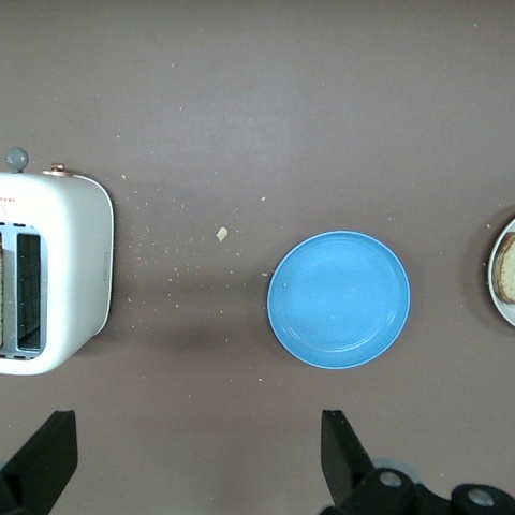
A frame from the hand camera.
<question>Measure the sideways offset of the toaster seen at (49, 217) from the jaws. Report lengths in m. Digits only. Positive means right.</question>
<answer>-0.17</answer>
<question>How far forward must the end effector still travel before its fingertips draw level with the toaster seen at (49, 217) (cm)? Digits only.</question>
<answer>27</answer>
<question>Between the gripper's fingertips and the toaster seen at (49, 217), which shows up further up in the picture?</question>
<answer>the toaster seen at (49, 217)</answer>
